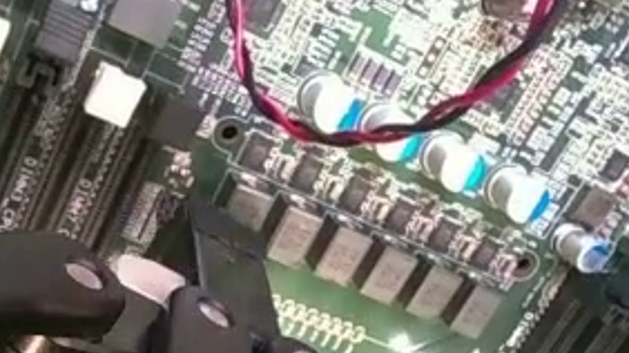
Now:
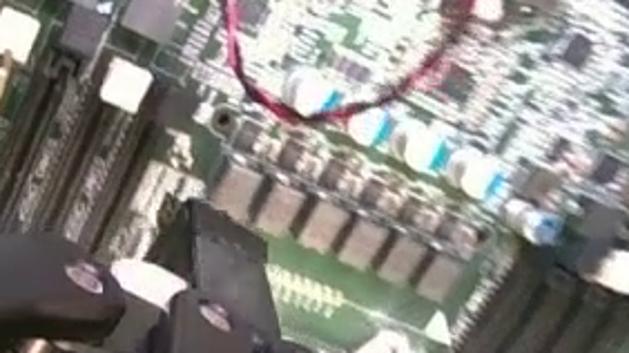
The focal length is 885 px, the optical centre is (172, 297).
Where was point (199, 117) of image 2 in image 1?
[201, 131]
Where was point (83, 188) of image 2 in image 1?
[67, 213]
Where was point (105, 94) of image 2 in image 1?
[91, 106]
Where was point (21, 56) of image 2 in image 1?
out of view
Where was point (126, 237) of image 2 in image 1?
hidden
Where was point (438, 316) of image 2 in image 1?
out of view
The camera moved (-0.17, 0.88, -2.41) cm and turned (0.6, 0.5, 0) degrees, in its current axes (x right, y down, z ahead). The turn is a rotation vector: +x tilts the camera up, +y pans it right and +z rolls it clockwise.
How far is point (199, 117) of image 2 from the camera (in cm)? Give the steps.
Same point in image 1: (201, 131)
Lens distortion: small
Corrected for the turn = (201, 131) rotated by (-0.6, -0.5, 0) degrees = (193, 141)
Disparity in y = 141 − 117 = 24 px
Pixels from centre = 141 − 297 = -156 px
Depth = (focal length × move down − pixels from centre × move ahead) ÷ disparity = (885 × 0.88 − (-156) × (-2.41)) ÷ 24 = (778.8 − 375.96) ÷ 24 = 402.84 ÷ 24 = 16.8 cm
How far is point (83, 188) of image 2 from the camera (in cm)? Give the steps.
Same point in image 1: (67, 213)
Lens distortion: small
Corrected for the turn = (67, 213) rotated by (-0.6, -0.5, 0) degrees = (59, 222)
Disparity in y = 222 − 188 = 34 px
Pixels from centre = 222 − 297 = -75 px
Depth = (focal length × move down − pixels from centre × move ahead) ÷ disparity = (885 × 0.88 − (-75) × (-2.41)) ÷ 34 = (778.8 − 180.75) ÷ 34 = 598.05 ÷ 34 = 17.6 cm
